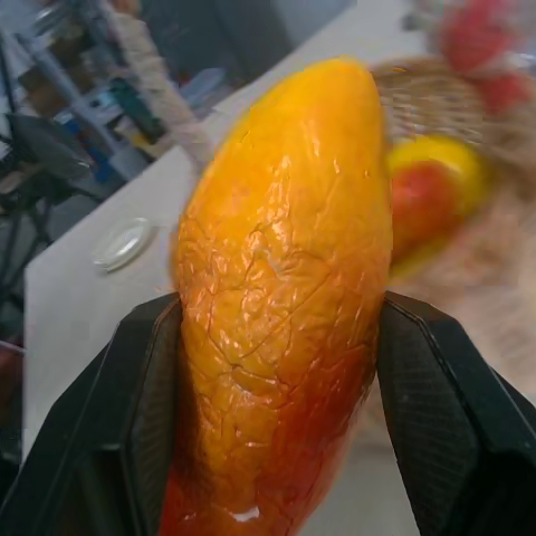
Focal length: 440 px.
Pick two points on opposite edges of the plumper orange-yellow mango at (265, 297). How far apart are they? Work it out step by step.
True size ≈ 3.9 cm
Edges: (180, 293), (381, 303)
Size in the image = sqrt((381 - 180)^2 + (303 - 293)^2) = 201 px
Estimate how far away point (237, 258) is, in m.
0.08
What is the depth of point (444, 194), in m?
0.21
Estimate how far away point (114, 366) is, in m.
0.07
